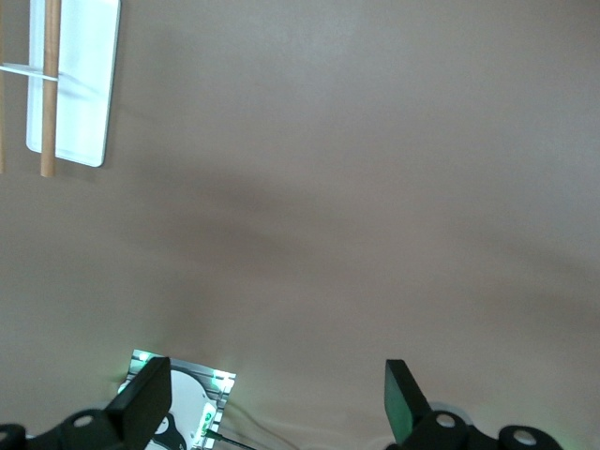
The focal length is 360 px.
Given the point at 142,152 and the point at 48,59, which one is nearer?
the point at 48,59

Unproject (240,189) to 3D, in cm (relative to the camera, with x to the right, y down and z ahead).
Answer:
(-9.9, -6.2, 57.6)

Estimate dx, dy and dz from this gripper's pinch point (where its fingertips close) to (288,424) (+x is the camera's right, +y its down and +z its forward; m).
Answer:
(-0.020, 0.345, 0.590)

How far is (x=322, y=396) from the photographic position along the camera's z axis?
731mm

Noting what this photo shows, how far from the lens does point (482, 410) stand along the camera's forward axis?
2.513 feet

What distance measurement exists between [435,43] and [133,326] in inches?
26.72

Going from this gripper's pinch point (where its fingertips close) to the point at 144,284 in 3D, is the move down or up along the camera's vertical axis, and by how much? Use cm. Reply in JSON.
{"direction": "down", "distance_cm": 3.3}

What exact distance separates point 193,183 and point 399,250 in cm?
36.0

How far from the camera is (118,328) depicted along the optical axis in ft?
2.146

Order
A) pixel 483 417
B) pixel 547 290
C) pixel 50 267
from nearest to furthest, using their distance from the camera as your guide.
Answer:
pixel 50 267
pixel 547 290
pixel 483 417

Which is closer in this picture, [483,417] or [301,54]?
[301,54]

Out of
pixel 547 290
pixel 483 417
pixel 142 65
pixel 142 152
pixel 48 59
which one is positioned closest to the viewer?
pixel 48 59

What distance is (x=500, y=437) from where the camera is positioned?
98 millimetres

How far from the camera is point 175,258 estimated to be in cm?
61.2

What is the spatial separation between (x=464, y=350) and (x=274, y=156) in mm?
524

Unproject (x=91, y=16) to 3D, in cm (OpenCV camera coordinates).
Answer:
(-28.2, -28.4, 48.0)

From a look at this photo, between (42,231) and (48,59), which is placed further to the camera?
(42,231)

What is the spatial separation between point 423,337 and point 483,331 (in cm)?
11.7

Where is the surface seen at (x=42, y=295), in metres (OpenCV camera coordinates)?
(-0.451, 0.115, 0.623)

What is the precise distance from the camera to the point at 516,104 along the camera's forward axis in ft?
1.802

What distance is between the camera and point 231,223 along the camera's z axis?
0.595 m

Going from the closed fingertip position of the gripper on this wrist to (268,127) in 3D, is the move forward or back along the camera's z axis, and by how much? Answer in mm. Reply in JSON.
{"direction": "forward", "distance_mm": 380}

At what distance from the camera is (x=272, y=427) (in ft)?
2.475

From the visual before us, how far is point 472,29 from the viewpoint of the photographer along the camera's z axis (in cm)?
51.0

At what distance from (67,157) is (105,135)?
70mm

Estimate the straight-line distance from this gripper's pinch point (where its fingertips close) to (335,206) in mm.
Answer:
445

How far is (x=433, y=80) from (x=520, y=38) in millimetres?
133
